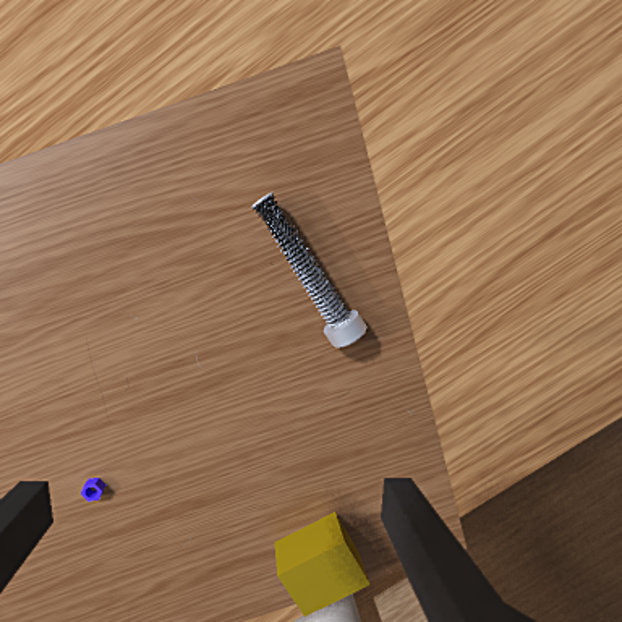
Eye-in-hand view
What's the remaining forward stroke to the nut seen at (89, 491)? Measure in cm.
13.2 centimeters
Q: fingertip offset to the bolt seen at (311, 276) in gripper frame? Measure in cm.
Right by 4.3 centimeters / up by 4.9 centimeters / forward by 12.0 centimeters
How far must the end effector travel sideways and vertically to aim directly at the block seen at (319, 564)? Measure in cm.
Right by 5.3 centimeters / down by 14.8 centimeters
How far must the end effector travel sideways and vertically to aim directly at the spot at (154, 44)? Measure in cm.
Left by 4.7 centimeters / up by 17.9 centimeters
What's the left-right and up-down distance between where the gripper is pointing and the spot at (491, 81)? Measure in cm.
Right by 15.3 centimeters / up by 16.4 centimeters
